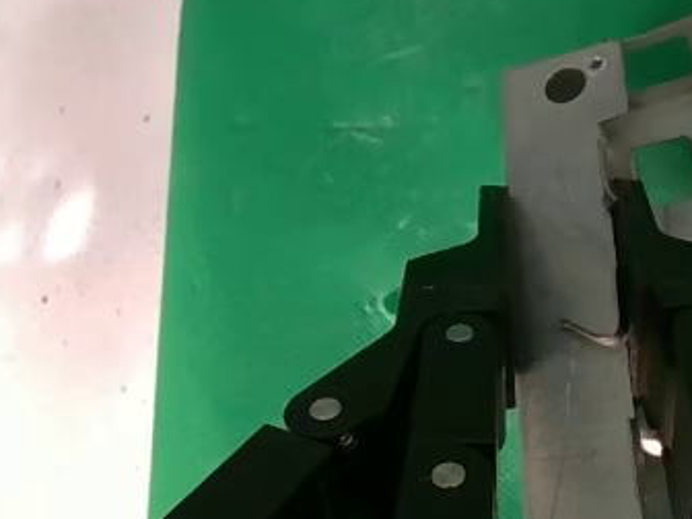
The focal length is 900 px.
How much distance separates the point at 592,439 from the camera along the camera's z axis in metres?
0.14

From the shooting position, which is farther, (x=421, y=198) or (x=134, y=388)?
(x=134, y=388)

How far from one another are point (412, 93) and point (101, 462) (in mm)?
273

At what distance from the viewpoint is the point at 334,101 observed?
0.788ft

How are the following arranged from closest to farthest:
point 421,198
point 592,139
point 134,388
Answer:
point 592,139, point 421,198, point 134,388

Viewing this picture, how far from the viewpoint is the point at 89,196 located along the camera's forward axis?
478 mm

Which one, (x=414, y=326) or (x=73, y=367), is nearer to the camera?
(x=414, y=326)

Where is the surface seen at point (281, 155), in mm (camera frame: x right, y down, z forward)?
(-16, -28, 247)

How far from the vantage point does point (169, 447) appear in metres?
0.25

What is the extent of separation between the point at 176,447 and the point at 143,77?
27.6 centimetres

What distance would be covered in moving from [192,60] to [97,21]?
258 millimetres

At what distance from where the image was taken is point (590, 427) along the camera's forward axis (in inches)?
5.45

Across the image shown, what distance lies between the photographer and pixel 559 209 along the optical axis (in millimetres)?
158

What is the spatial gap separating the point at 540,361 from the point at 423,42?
4.32 inches

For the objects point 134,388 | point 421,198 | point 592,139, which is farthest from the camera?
point 134,388

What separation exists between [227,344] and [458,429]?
0.471ft

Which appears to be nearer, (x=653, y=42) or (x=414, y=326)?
(x=414, y=326)

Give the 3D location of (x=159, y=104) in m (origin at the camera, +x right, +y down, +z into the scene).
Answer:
(-0.090, -0.078, 0.462)

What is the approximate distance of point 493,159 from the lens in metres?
0.21

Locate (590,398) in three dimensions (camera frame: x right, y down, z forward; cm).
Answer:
(3.9, 2.2, 14.0)

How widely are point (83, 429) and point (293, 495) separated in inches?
14.37

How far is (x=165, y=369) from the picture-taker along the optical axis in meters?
0.25

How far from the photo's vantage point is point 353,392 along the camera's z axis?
115 mm
